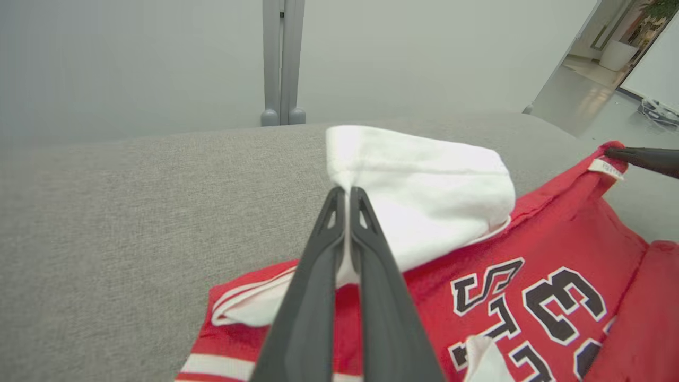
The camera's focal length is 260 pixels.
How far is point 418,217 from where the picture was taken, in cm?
Maybe 12 cm.
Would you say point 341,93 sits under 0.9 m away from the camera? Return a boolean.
True
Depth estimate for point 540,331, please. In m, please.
It's roughly 0.17 m from the lens.
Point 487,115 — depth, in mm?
Approximately 482 mm.
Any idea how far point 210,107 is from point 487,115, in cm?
It's about 55 cm.
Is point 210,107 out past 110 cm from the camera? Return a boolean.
False
